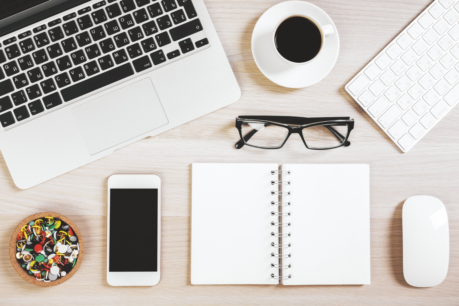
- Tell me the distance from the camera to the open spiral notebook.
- It's about 453 mm away.
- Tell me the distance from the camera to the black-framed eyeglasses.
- It's about 449 mm away.
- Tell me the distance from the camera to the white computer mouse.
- It's about 442 mm away.
